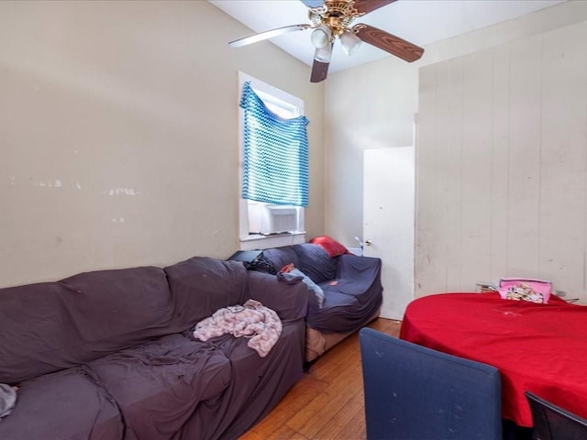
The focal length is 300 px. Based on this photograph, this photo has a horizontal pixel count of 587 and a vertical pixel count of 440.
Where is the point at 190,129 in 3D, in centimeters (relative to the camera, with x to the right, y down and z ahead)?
(-88, -77, 254)

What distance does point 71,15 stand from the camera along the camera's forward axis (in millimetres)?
1859

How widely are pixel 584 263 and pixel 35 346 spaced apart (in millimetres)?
3092

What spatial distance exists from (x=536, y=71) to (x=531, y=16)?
1.47m

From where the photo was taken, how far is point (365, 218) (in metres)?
3.63

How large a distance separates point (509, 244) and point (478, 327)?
3.37 feet

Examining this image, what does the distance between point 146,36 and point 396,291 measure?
3373 mm

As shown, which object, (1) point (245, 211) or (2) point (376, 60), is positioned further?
(2) point (376, 60)

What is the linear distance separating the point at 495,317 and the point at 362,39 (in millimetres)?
1842

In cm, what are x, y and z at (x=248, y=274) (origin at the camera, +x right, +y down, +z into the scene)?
(-39, 46, 255)

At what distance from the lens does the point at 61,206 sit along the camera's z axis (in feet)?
6.05

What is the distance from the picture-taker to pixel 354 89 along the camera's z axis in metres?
3.91

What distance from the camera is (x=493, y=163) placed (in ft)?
6.77

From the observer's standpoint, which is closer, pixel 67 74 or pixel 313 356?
pixel 67 74

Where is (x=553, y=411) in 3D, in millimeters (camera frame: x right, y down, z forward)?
(669, 492, 771)

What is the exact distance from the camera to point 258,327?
77.8 inches

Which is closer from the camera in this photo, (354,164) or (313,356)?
(313,356)

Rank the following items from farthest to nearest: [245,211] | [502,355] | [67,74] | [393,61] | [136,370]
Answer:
[393,61], [245,211], [67,74], [136,370], [502,355]

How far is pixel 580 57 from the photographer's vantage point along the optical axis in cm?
177

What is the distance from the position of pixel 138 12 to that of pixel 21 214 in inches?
63.5

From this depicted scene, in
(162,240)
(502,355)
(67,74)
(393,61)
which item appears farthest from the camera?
(393,61)

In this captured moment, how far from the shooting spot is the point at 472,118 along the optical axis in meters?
2.14

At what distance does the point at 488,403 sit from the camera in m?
0.89
